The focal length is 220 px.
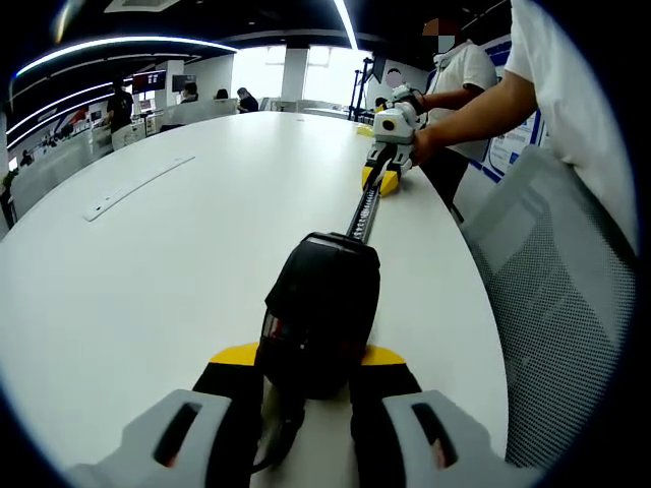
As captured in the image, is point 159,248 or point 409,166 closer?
point 159,248

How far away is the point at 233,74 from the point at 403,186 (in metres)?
6.647

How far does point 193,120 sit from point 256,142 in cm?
144.3

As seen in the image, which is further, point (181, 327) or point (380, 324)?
point (380, 324)

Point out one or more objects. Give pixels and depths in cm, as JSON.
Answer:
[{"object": "case", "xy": [319, 309], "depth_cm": 7.4}]

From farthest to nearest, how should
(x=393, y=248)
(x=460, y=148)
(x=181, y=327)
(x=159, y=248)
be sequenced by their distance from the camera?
(x=460, y=148) > (x=393, y=248) > (x=159, y=248) > (x=181, y=327)

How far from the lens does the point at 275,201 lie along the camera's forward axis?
0.928 feet

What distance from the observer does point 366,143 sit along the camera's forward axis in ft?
2.455

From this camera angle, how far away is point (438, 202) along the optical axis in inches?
15.12

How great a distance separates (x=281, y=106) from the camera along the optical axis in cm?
440.4

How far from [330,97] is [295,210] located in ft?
18.635

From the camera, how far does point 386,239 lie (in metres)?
0.250

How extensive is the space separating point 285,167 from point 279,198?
13.9cm

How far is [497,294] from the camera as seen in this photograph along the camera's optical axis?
208 mm

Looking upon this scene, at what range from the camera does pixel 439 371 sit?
0.412ft

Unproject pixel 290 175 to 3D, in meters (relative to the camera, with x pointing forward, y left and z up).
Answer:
(0.368, 0.048, 0.130)

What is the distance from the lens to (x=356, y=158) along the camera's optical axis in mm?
532

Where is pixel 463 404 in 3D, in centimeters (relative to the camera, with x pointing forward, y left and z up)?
(10.1, -11.1, -11.9)
